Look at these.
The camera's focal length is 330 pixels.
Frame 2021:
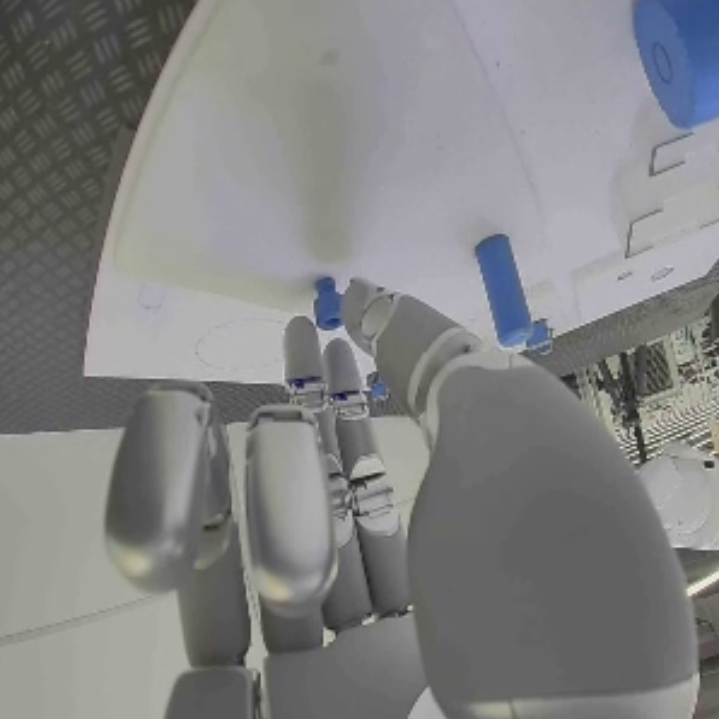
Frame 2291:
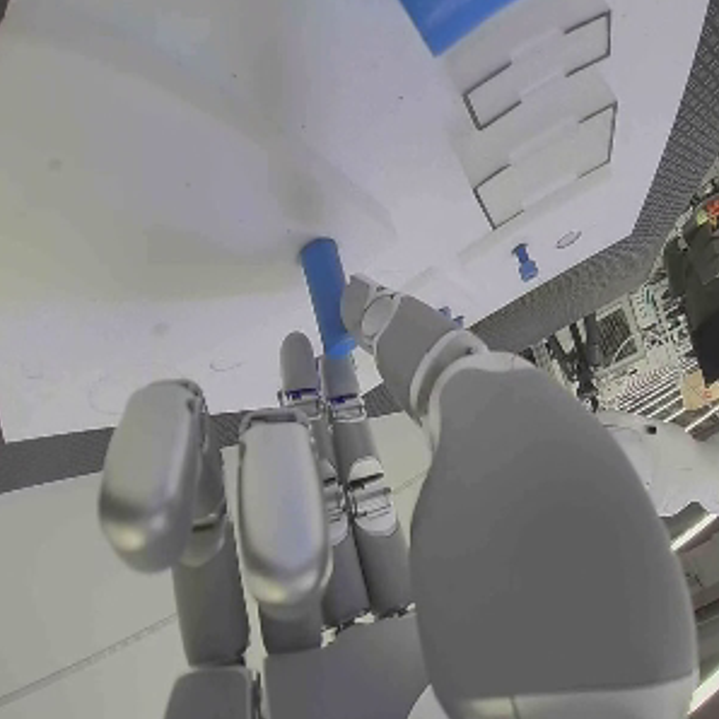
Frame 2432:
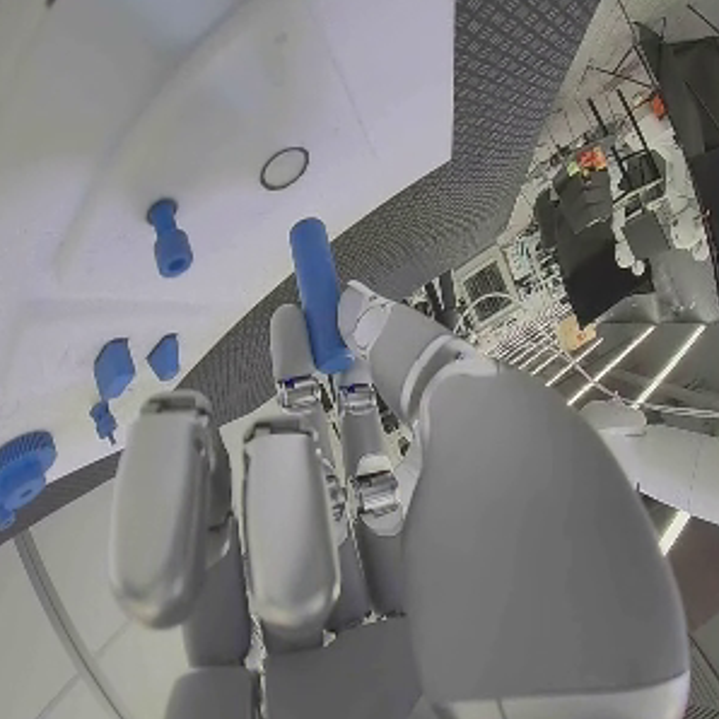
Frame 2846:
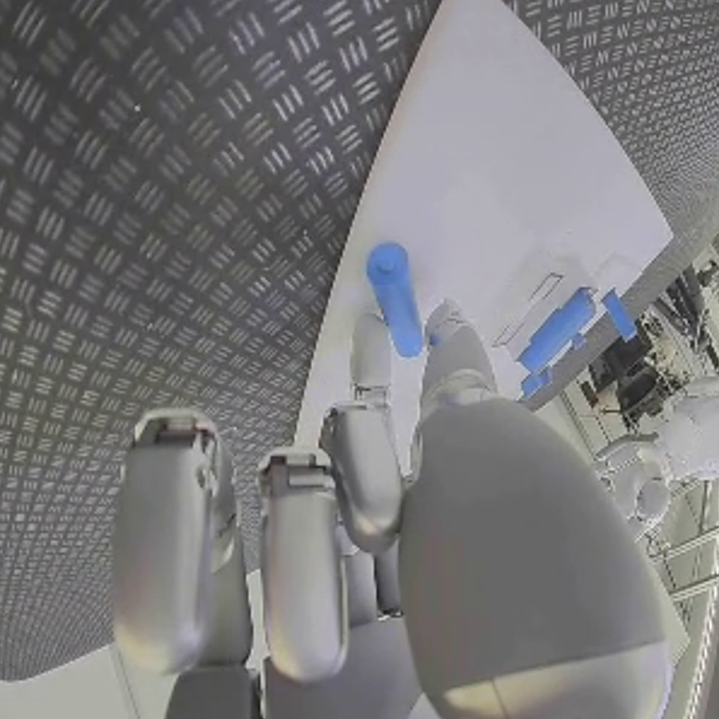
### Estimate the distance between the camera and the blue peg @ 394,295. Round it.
0.12 m

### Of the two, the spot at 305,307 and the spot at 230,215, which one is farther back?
the spot at 305,307

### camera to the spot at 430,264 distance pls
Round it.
0.13 m

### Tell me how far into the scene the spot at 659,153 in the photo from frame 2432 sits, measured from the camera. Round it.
1.29 m

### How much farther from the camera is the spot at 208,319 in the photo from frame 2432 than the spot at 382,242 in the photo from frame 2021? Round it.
0.08 m

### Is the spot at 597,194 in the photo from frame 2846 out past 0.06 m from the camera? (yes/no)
yes

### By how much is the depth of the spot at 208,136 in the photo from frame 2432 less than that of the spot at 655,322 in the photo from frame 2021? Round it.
0.26 m

